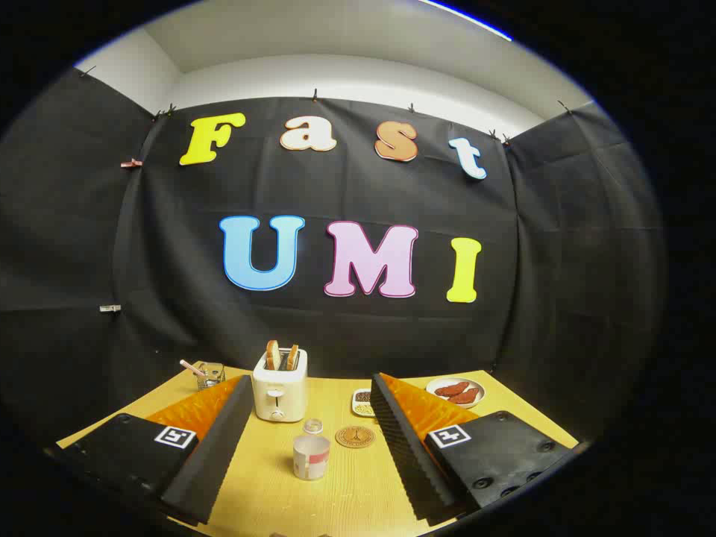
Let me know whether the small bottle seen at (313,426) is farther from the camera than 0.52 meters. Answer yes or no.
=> no
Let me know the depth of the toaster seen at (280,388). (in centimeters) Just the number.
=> 43.2
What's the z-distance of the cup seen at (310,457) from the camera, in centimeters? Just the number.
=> 25.0
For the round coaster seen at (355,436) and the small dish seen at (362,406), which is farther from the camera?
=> small dish
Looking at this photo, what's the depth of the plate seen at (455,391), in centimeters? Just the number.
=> 62.9
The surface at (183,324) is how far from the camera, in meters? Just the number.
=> 0.714
